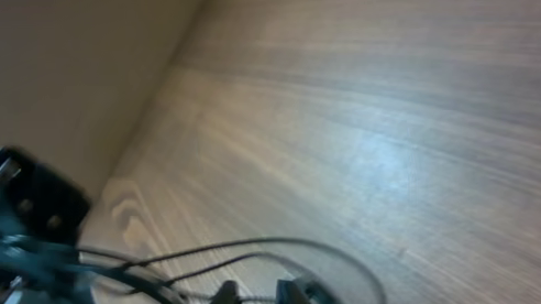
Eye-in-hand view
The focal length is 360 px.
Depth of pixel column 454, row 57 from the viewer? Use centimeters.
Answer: 37.0 cm
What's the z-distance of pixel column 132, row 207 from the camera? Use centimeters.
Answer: 73.7 cm
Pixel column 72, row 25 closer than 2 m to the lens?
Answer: yes
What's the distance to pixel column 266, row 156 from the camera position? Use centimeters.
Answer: 50.9 cm
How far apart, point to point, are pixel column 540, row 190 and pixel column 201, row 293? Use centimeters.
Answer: 41.4 cm
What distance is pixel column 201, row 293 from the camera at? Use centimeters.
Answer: 49.6 cm
